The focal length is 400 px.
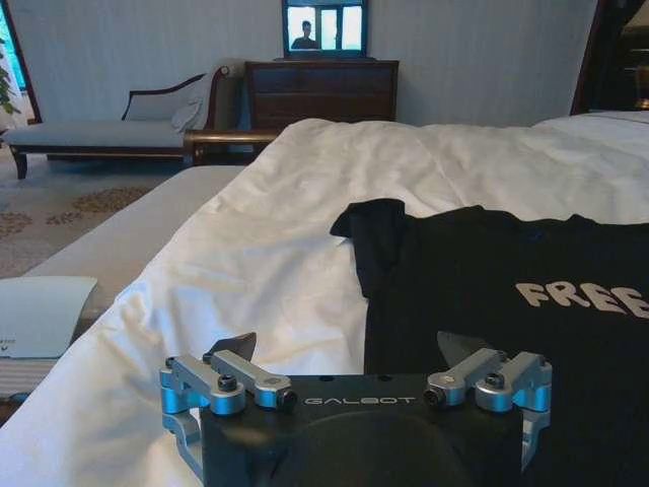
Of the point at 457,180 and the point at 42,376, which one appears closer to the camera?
the point at 42,376

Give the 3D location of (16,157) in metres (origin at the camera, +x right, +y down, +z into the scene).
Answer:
(-2.470, -0.724, 3.164)

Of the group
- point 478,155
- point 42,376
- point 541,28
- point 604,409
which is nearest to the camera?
point 604,409

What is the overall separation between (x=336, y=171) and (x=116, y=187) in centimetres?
264.6

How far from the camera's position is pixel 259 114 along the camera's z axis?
10.298 feet

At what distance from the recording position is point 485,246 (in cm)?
55.1

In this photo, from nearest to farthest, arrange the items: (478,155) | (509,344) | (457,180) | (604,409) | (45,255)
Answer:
(604,409) < (509,344) < (457,180) < (478,155) < (45,255)

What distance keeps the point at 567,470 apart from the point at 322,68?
3101 mm

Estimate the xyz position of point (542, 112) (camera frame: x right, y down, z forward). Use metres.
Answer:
(1.860, -1.176, 3.421)

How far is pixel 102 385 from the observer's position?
0.31 m

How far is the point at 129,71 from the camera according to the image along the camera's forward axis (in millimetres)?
3498

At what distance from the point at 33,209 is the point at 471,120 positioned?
341.5 cm

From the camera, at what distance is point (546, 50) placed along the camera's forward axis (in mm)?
3232

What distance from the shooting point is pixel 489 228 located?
0.59m

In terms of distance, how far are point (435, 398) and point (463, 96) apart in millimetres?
3741

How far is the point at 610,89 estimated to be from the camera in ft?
10.04

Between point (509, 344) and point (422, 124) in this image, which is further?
point (422, 124)

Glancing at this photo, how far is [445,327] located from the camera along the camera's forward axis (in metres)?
0.40

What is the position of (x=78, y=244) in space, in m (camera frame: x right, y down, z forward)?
(-0.624, -0.011, 1.001)

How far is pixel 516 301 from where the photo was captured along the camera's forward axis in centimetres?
44.7

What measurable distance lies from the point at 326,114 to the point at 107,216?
1.72 metres

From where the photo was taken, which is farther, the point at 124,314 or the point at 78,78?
the point at 78,78

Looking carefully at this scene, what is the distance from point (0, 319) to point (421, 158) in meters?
0.94
